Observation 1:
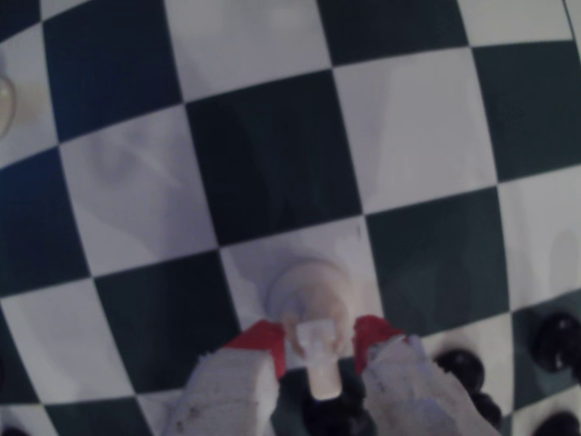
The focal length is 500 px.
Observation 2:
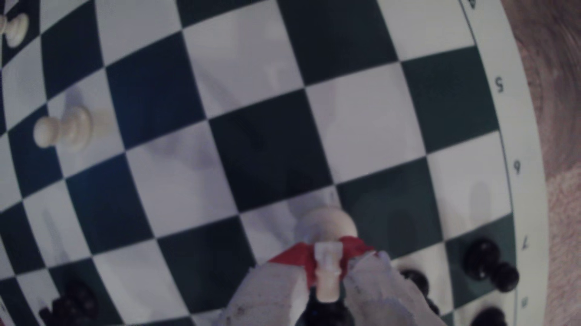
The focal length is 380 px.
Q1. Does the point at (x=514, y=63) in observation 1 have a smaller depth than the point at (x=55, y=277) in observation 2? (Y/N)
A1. Y

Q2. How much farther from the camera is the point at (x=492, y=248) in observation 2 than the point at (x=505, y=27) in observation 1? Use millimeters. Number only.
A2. 24

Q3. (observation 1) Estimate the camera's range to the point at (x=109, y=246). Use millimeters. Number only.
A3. 124

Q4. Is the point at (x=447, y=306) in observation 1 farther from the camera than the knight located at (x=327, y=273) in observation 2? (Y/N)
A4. Y

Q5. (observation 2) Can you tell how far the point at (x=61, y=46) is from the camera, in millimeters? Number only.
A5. 123

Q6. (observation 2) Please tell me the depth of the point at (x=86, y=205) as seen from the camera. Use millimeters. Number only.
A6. 134

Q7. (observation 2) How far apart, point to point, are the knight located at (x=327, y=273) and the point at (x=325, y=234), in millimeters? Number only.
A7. 16

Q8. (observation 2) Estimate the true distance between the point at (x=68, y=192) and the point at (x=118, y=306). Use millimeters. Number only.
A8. 57

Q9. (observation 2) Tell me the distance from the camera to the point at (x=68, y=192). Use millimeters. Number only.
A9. 133

